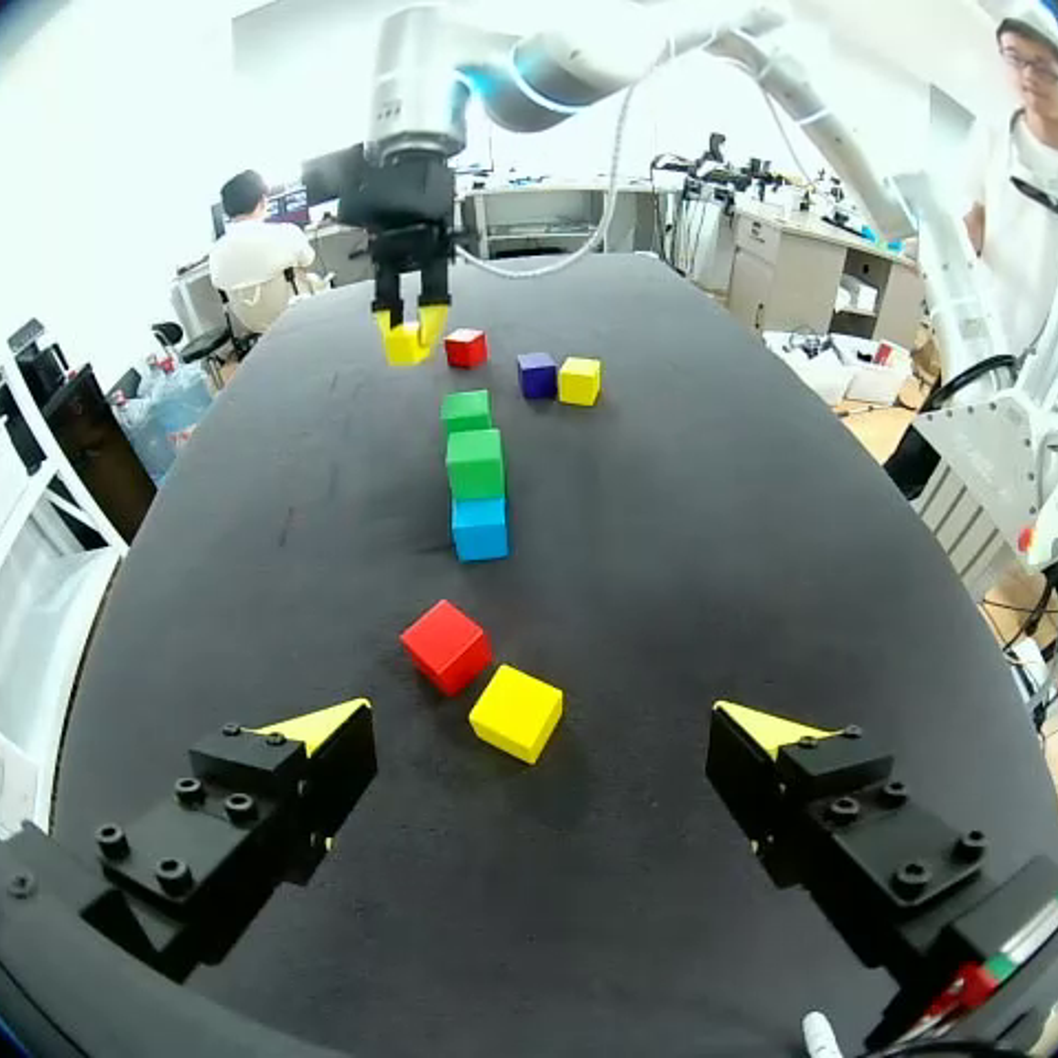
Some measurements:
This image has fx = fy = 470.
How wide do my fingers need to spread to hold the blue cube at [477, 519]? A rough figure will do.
Probably around 3 cm.
